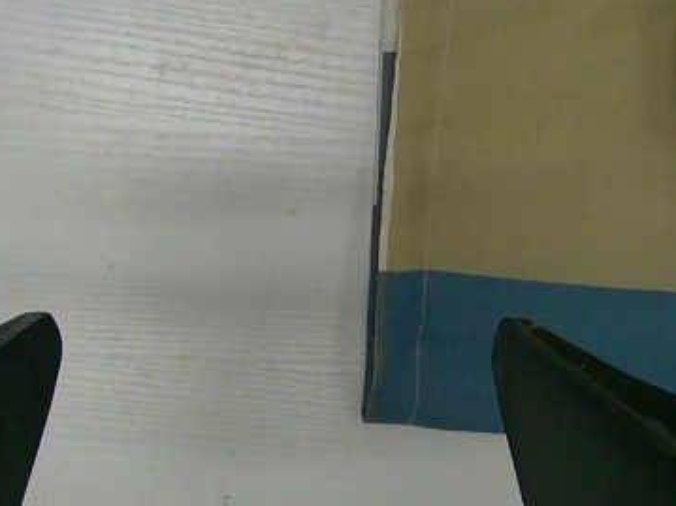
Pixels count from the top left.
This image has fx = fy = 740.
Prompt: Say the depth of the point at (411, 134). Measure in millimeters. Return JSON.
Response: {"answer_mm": 292}

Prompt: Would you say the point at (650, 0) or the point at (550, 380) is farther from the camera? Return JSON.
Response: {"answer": "point at (650, 0)"}

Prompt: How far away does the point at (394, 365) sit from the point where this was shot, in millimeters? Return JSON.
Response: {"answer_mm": 301}

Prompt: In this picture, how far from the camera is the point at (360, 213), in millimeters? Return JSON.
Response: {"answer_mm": 297}

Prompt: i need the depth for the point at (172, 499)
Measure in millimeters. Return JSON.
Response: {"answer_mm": 305}

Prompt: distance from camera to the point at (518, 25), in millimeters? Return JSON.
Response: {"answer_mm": 292}

